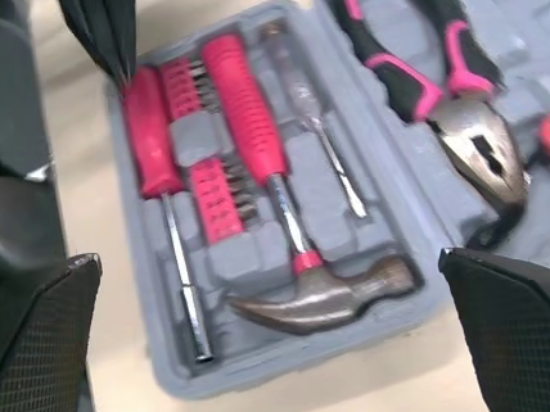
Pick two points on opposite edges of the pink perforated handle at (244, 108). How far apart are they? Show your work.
Real size ≈ 2.1 cm
Edge pixels: (226, 116), (265, 101)
Size in pixels = √((265 − 226)² + (116 − 101)²) = 42 px
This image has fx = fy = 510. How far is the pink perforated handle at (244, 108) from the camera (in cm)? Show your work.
Distance from the camera = focal length × real size / size in pixels = 510 × 2.1 / 42 = 25.5 cm
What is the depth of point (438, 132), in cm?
22.4
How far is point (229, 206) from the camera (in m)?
0.232
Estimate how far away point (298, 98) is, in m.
0.253
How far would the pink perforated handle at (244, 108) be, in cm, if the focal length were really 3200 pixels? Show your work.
Distance from the camera = focal length × real size / size in pixels = 3200 × 2.1 / 42 = 160.0 cm
